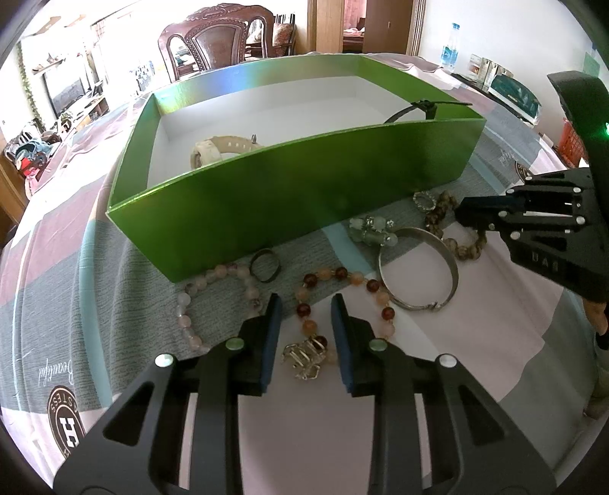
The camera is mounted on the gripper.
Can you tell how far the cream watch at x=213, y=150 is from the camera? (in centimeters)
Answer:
roughly 14.9 cm
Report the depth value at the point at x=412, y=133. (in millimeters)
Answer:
roughly 119 mm
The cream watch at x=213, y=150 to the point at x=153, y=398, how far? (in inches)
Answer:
roughly 6.0 in
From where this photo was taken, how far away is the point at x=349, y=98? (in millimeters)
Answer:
roughly 291 mm
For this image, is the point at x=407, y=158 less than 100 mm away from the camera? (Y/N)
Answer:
N
